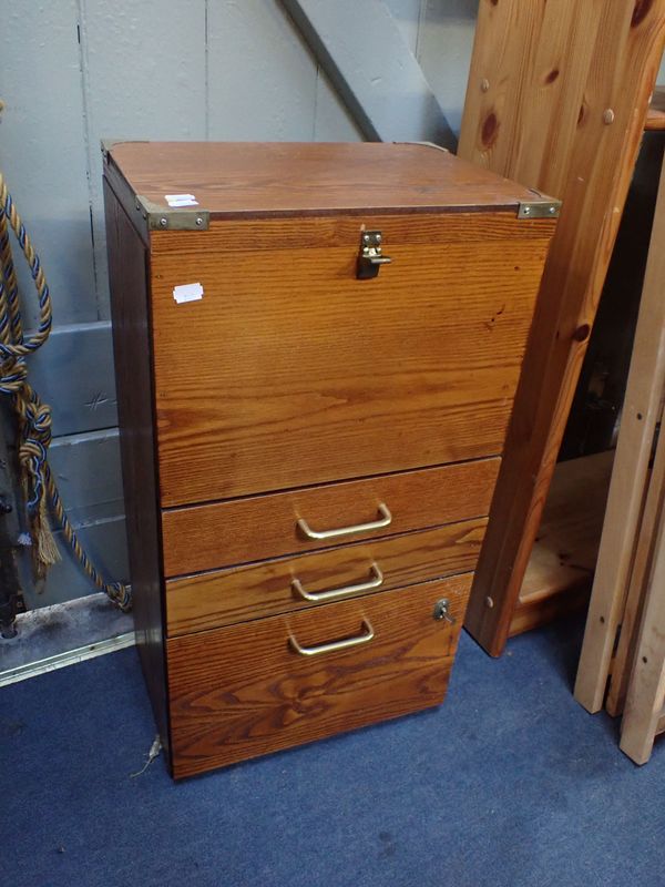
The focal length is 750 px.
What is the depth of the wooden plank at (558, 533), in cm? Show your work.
Edge pixels: (612, 451), (511, 636)
True size: about 44.1 cm
Size in pixels = sqrt((612 - 511)^2 + (636 - 451)^2) = 211 px
Depth = focal length * true size / size in pixels = 750 * 44.1 / 211 = 156.8 cm
